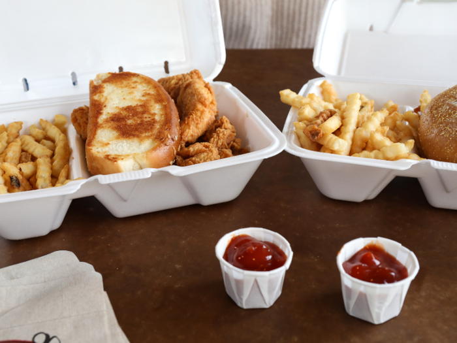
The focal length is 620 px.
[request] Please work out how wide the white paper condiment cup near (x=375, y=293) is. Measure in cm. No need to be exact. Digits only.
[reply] 6
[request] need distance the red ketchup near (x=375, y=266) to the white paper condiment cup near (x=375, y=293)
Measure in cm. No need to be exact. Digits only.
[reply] 2
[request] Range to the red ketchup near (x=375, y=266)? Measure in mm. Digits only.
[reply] 466
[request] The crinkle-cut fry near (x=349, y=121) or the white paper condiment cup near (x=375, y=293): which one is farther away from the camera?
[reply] crinkle-cut fry
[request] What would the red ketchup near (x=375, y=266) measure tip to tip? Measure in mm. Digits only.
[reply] 49
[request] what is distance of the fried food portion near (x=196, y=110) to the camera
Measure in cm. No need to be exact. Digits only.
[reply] 63
